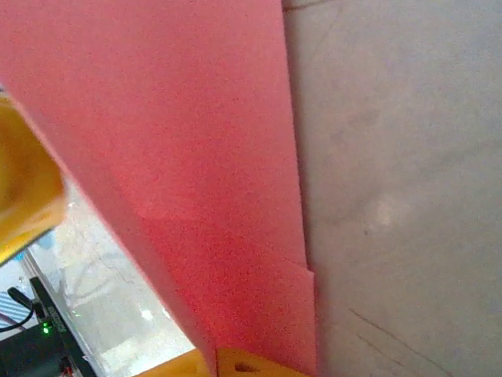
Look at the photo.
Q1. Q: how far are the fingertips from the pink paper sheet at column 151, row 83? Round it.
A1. About 7 centimetres.

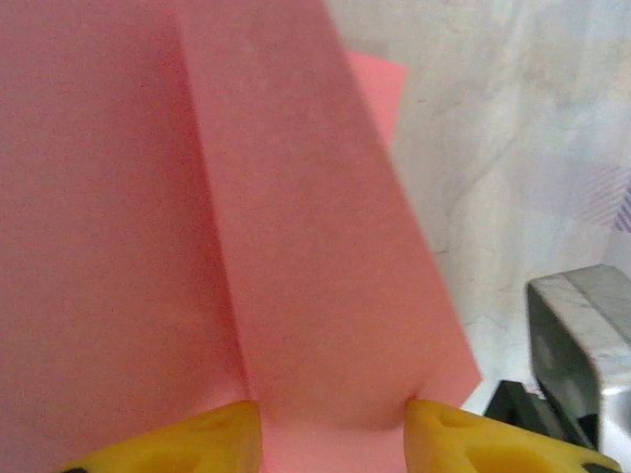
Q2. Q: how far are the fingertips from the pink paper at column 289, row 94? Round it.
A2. About 7 centimetres.

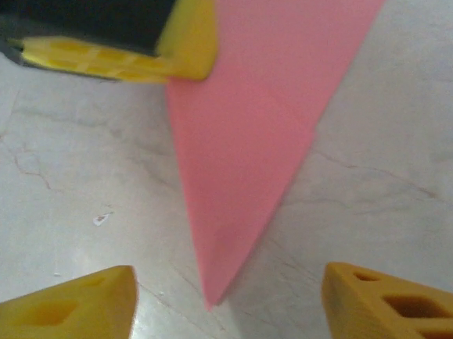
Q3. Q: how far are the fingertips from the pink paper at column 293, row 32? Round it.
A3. About 13 centimetres.

